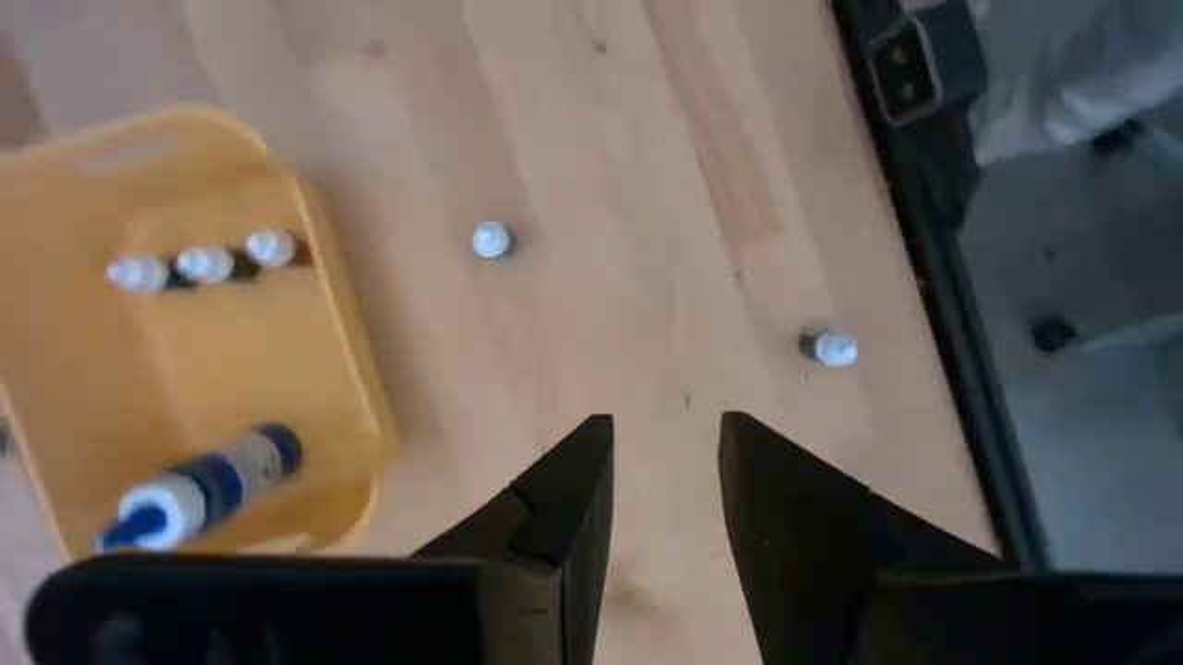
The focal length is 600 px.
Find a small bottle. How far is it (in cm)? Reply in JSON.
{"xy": [174, 507], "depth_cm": 24.6}
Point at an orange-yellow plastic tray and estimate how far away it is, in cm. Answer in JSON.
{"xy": [145, 372], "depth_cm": 32.5}
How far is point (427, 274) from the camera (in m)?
0.33
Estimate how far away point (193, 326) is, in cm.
32.6
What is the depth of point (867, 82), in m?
0.33
